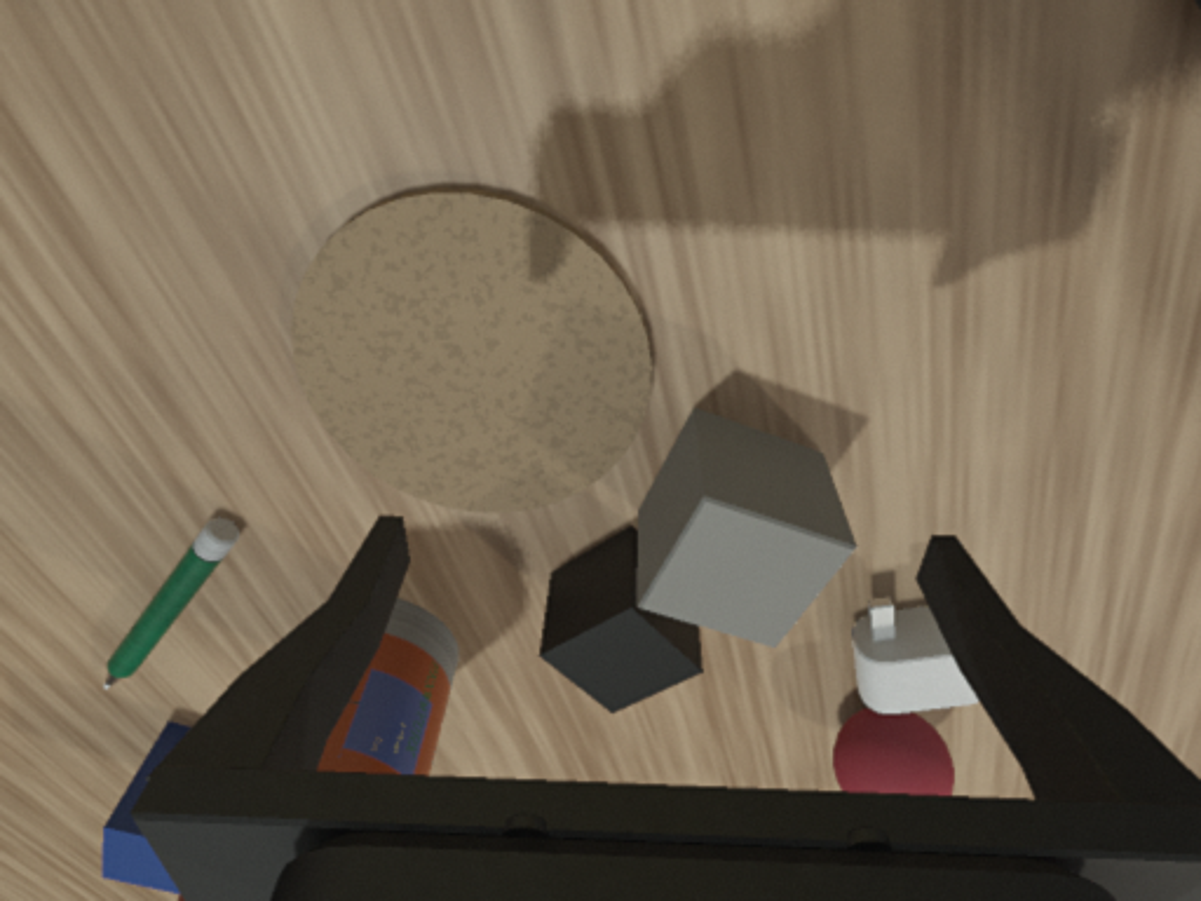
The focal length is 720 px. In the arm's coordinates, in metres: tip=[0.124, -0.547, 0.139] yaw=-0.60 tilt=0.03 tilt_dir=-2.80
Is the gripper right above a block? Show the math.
Block: at (740, 531)
Where the gripper would land: (655, 345)
Error right in the picture ≈ 0.020 m
Error up in the picture ≈ -0.027 m
Picture right, in the arm's axes = (cos(yaw), sin(yaw)) = (cos(-0.60), sin(-0.60)) = (0.825, -0.565)
Picture up, in the arm's axes = (-sin(yaw), cos(yaw)) = (0.565, 0.825)
Move = error right * picture right + error up * picture up = 0.020 * (0.825, -0.565) + (-0.027) * (0.565, 0.825) = (0.001, -0.034) m
Goal = tip + move = (0.124, -0.547) + (0.001, -0.034) = (0.125, -0.581) m
Distance to move = sqrt(0.001^2 + (-0.034)^2) = 0.034 m
Lined up (within 0.02 m)? 0.034 >= 0.02, so no
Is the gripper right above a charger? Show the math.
Charger: at (904, 660)
Where the gripper would land: (655, 345)
Error right in the picture ≈ 0.081 m
Error up in the picture ≈ -0.094 m
Picture right, in the arm's axes = (cos(yaw), sin(yaw)) = (cos(-0.60), sin(-0.60)) = (0.825, -0.565)
Picture up, in the arm's axes = (-sin(yaw), cos(yaw)) = (0.565, 0.825)
Move = error right * picture right + error up * picture up = 0.081 * (0.825, -0.565) + (-0.094) * (0.565, 0.825) = (0.014, -0.123) m
Goal = tip + move = (0.124, -0.547) + (0.014, -0.123) = (0.138, -0.670) m
Distance to move = sqrt(0.014^2 + (-0.123)^2) = 0.124 m
Lined up (within 0.02 m)? 0.124 >= 0.02, so no
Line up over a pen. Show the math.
Pen: at (172, 599)
Where the gripper would land: (655, 345)
Error right in the picture ≈ -0.152 m
Error up in the picture ≈ -0.093 m
Picture right, in the arm's axes = (cos(yaw), sin(yaw)) = (cos(-0.60), sin(-0.60)) = (0.825, -0.565)
Picture up, in the arm's axes = (-sin(yaw), cos(yaw)) = (0.565, 0.825)
Move = error right * picture right + error up * picture up = -0.152 * (0.825, -0.565) + (-0.093) * (0.565, 0.825) = (-0.178, 0.009) m
Goal = tip + move = (0.124, -0.547) + (-0.178, 0.009) = (-0.054, -0.538) m
Distance to move = sqrt((-0.178)^2 + 0.009^2) = 0.178 m
Lined up already (within 0.02 m)? 0.178 >= 0.02, so no
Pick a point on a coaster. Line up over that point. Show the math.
Coaster: at (472, 350)
Where the gripper would land: (655, 345)
Error right in the picture ≈ -0.047 m
Error up in the picture ≈ -0.002 m
Picture right, in the arm's axes = (cos(yaw), sin(yaw)) = (cos(-0.60), sin(-0.60)) = (0.825, -0.565)
Picture up, in the arm's axes = (-sin(yaw), cos(yaw)) = (0.565, 0.825)
Move = error right * picture right + error up * picture up = -0.047 * (0.825, -0.565) + (-0.002) * (0.565, 0.825) = (-0.040, 0.025) m
Goal = tip + move = (0.124, -0.547) + (-0.040, 0.025) = (0.084, -0.522) m
Distance to move = sqrt((-0.040)^2 + 0.025^2) = 0.047 m
Lined up already (within 0.02 m)? 0.047 >= 0.02, so no
